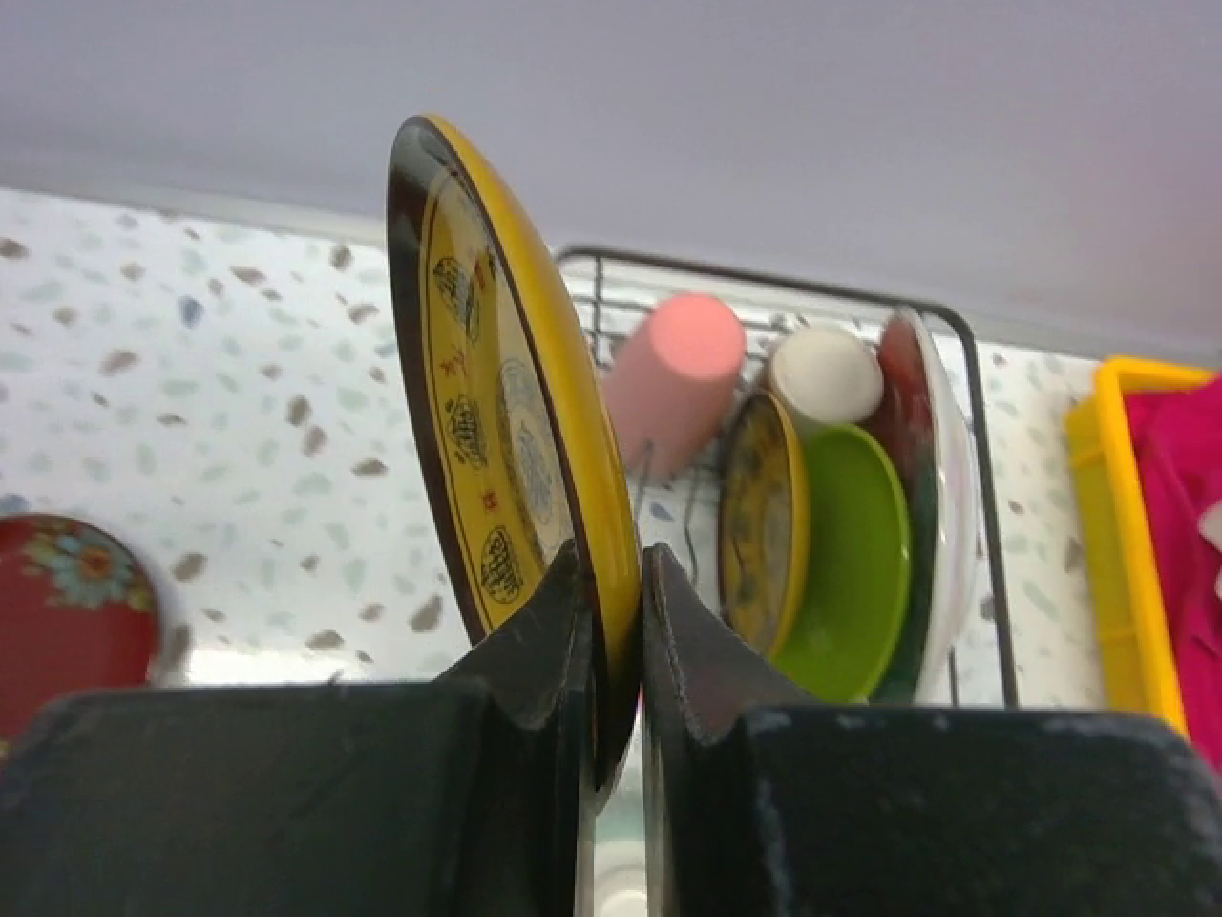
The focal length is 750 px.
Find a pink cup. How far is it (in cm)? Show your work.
Pixel: (669, 386)
Edge pixels: (619, 352), (725, 413)
Apparent span = sqrt((725 - 619)^2 + (413 - 352)^2) = 122 px
Actual span ≈ 6.8 cm
Distance = focal length * actual span / apparent span = 750 * 6.8 / 122 = 41.8 cm
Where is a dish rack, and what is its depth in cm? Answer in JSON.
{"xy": [617, 287], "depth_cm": 55.0}
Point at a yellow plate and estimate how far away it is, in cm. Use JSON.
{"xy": [516, 444], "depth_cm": 19.6}
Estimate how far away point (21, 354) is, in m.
0.464
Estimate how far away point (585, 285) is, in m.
0.545
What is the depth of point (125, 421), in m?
0.459
